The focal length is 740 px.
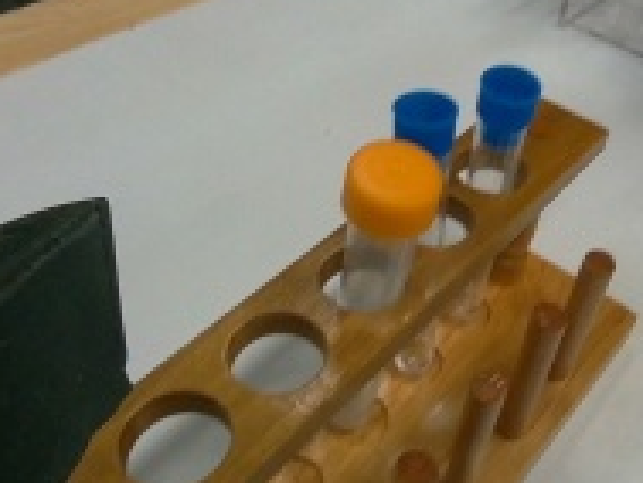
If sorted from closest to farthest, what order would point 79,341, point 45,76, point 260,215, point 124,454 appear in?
point 79,341 < point 124,454 < point 260,215 < point 45,76

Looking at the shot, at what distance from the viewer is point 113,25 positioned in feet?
1.571

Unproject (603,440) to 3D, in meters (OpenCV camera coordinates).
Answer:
(0.098, 0.069, 0.250)

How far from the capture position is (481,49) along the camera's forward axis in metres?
0.428

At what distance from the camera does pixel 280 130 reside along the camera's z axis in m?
0.372

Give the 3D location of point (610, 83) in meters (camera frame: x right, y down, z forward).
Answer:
(0.166, -0.091, 0.405)

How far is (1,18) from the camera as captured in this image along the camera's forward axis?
48.2cm

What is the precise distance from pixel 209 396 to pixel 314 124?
0.230 m

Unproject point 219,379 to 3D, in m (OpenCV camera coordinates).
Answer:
(-0.022, 0.030, 0.169)

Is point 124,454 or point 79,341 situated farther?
point 124,454

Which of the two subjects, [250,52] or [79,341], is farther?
[250,52]

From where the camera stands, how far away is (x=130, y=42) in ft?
1.396

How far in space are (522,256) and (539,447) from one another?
0.072 meters

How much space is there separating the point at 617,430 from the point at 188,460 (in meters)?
0.146

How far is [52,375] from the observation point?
7.6 centimetres

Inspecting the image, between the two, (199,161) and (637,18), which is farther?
(637,18)

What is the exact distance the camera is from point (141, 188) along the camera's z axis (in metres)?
0.342

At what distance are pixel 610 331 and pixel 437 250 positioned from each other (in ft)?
0.352

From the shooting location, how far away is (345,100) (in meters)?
0.391

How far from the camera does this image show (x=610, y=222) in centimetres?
32.5

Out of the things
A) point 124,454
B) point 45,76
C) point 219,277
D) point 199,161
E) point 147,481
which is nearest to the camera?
point 124,454

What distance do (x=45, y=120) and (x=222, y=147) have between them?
0.290 feet

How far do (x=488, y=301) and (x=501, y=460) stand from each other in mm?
65
